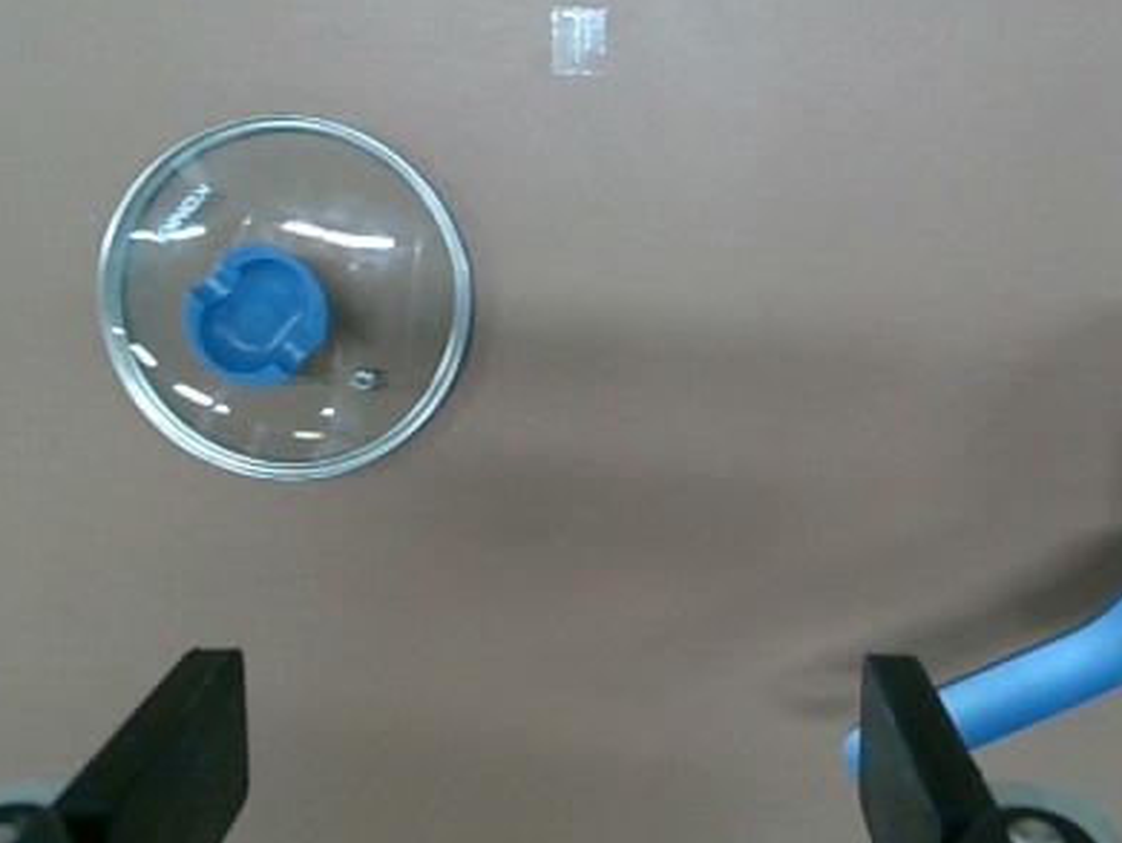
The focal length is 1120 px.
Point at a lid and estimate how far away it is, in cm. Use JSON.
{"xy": [283, 263], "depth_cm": 46.9}
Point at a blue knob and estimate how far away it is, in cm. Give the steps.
Pixel: (257, 317)
Edges: (207, 366), (305, 268)
Size in pixels = √((305 - 207)² + (366 - 268)²) = 139 px
True size ≈ 5.9 cm
Distance = focal length × true size / size in pixels = 1120 × 5.9 / 139 = 47.5 cm
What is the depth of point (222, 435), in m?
0.529
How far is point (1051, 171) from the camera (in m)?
0.521
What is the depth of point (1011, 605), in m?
0.543
